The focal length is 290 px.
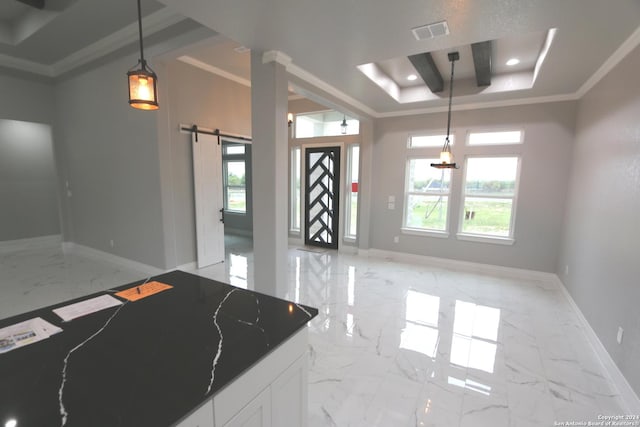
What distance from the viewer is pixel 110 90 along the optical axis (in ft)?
14.8

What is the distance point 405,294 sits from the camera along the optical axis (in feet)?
13.0

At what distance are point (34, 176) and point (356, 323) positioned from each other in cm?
727

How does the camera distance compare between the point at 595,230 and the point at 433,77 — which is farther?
the point at 433,77

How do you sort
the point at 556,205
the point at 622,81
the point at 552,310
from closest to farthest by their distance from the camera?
the point at 622,81
the point at 552,310
the point at 556,205

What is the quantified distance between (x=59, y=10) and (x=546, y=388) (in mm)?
6382

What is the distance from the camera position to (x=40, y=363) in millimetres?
1035

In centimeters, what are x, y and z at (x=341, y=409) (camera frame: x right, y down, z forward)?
(15, 137, 200)

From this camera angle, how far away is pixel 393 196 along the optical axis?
567cm

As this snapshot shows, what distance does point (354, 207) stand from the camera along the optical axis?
244 inches

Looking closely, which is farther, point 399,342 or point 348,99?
point 348,99

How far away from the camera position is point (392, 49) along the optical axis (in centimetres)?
288

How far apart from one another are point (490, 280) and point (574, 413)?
2.75m

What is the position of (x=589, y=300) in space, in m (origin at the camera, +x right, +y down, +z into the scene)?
(2.90, 0.94, 3.08)

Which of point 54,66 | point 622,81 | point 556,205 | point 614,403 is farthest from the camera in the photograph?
point 54,66

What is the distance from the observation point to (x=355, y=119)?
5.68 meters

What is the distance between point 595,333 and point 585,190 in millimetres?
1703

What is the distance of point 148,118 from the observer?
4.09 meters

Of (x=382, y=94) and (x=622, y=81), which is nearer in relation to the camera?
(x=622, y=81)

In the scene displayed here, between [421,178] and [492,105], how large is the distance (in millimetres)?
1607

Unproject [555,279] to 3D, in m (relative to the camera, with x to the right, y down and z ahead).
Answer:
(3.65, 1.02, 4.43)

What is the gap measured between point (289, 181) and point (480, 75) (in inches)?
165

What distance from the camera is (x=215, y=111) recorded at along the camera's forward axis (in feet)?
16.0
